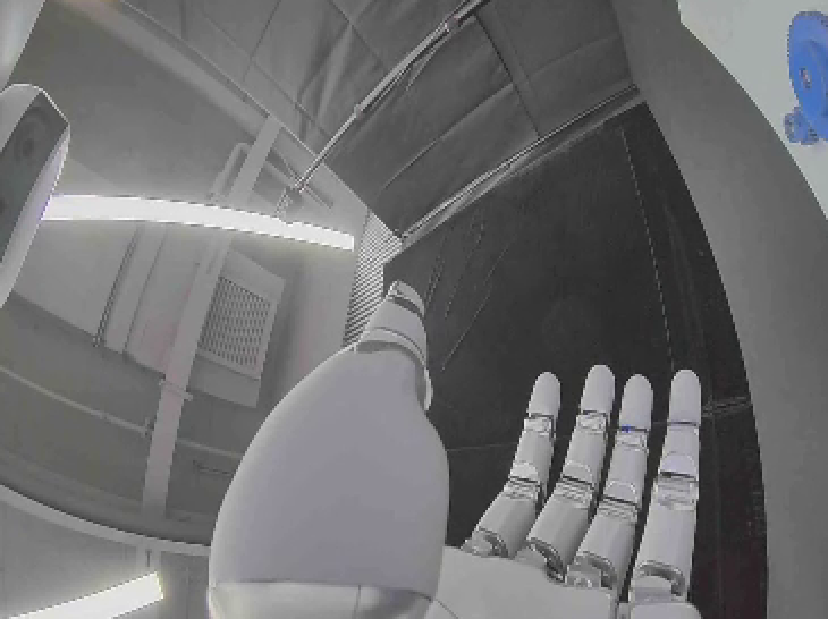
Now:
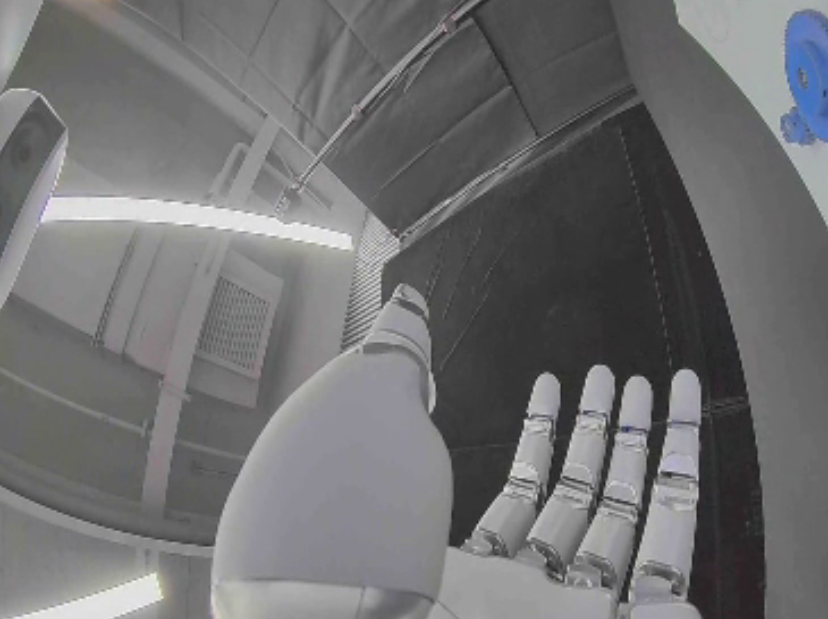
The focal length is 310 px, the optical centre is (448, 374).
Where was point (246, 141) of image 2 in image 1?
[247, 141]
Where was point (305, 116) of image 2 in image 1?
[306, 115]
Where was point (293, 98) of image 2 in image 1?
[295, 97]
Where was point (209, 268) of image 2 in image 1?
[211, 268]
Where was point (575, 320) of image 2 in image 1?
[576, 320]
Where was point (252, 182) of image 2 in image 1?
[254, 182]
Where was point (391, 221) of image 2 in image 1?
[392, 220]
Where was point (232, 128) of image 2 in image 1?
[233, 127]
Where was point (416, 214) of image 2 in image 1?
[417, 214]
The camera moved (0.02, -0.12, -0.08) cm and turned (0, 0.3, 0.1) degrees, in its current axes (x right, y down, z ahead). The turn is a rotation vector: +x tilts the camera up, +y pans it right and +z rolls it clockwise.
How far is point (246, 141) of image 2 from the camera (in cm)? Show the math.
Same point in image 1: (247, 141)
Lens distortion: too large to triangulate
Estimated depth ~ 205.4 cm
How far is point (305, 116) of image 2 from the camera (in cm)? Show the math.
Same point in image 1: (306, 115)
Lens distortion: too large to triangulate
Estimated depth ~ 107.1 cm
